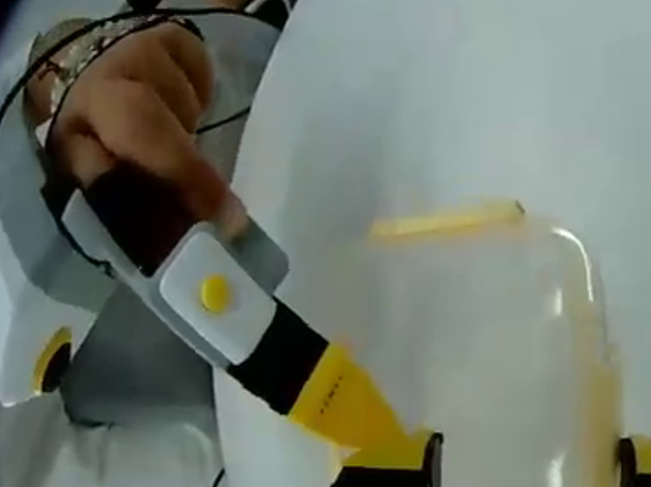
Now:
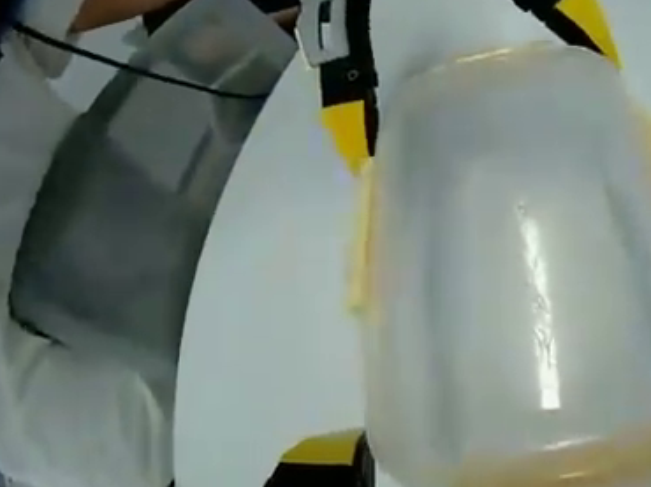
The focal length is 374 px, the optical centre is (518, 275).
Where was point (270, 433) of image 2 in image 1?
[301, 484]
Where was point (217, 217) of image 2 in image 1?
hidden
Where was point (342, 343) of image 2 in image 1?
hidden
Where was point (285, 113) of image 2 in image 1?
[266, 141]
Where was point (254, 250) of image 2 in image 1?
hidden
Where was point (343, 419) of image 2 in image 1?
hidden
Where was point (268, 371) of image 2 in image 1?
[292, 438]
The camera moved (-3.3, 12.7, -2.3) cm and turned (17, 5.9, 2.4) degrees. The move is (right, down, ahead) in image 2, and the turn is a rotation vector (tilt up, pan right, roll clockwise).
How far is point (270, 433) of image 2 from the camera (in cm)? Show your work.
In image 1: (301, 484)
Lens distortion: too large to triangulate
Estimated depth ≈ 16.2 cm
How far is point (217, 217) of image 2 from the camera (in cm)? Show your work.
In image 1: hidden, so can't triangulate
Estimated depth ≈ 24.2 cm
